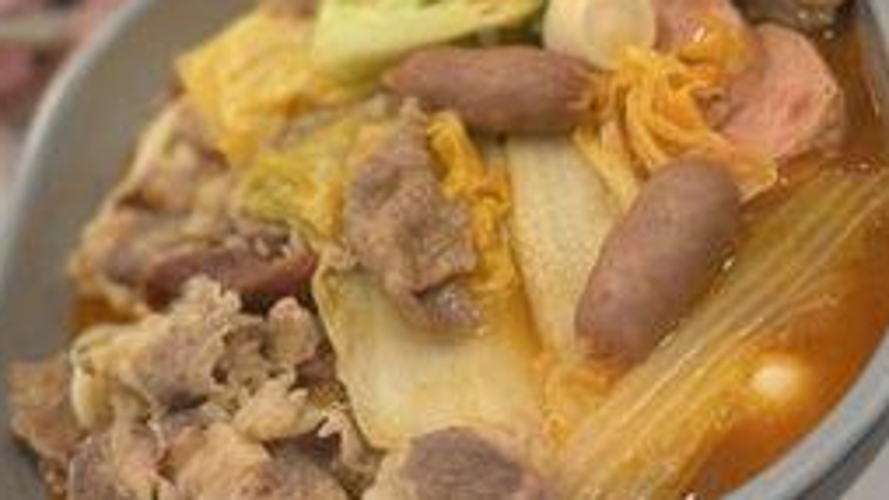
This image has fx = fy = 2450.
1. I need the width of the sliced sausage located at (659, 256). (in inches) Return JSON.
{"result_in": 0.9}
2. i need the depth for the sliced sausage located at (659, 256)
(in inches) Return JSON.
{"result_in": 19.8}
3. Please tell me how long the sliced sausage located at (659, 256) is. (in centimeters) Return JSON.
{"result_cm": 4.6}
